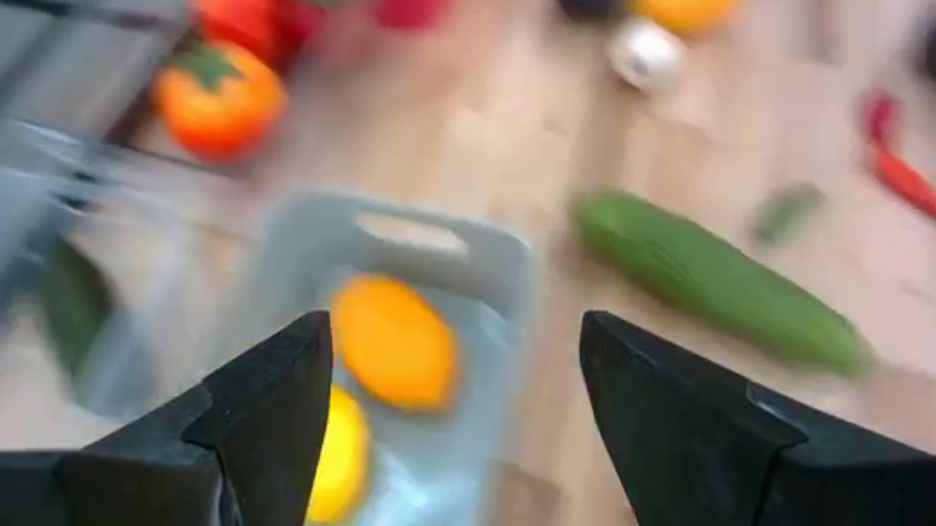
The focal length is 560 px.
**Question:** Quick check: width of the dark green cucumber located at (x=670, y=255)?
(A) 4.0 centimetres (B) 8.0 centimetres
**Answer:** (A) 4.0 centimetres

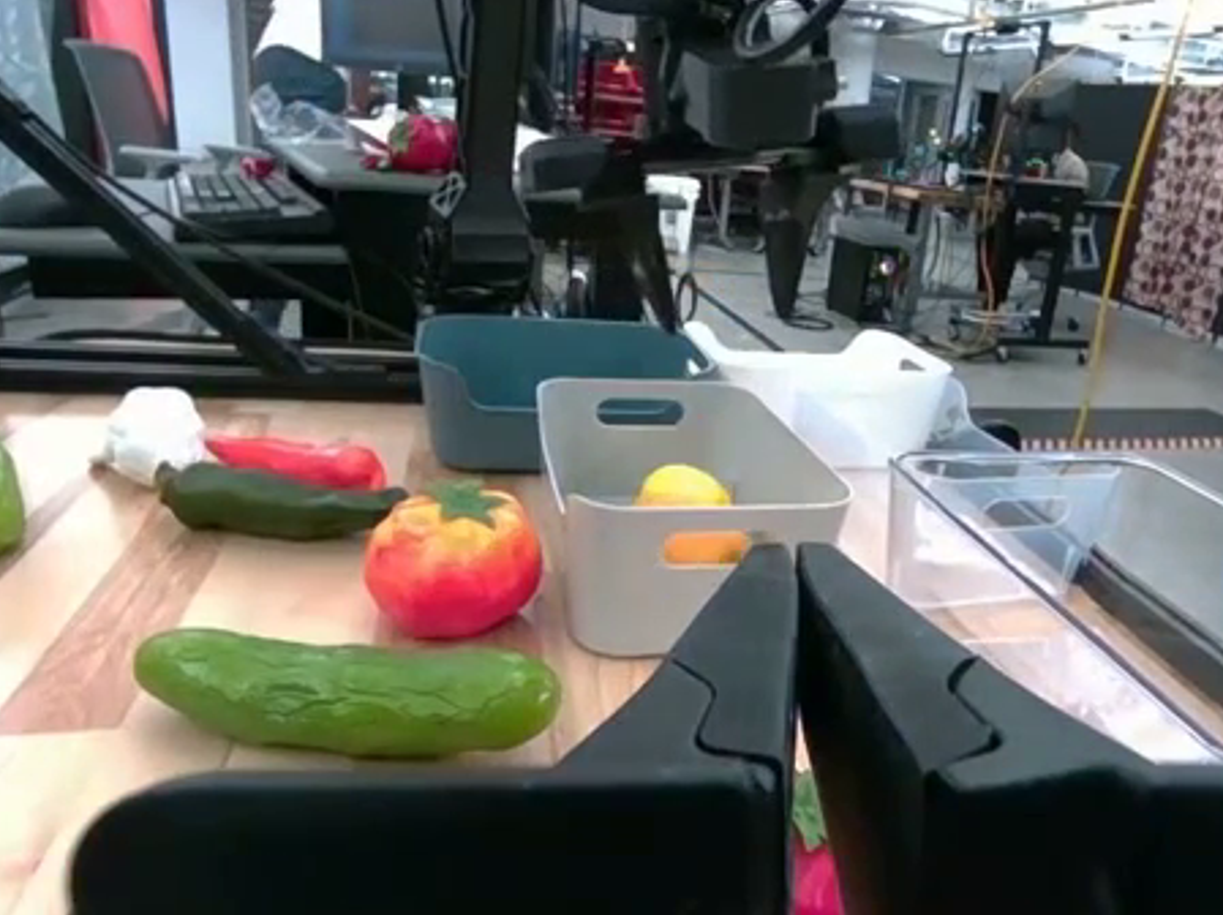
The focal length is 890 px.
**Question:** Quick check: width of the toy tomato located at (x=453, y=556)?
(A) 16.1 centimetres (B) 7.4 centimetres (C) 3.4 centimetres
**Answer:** (B) 7.4 centimetres

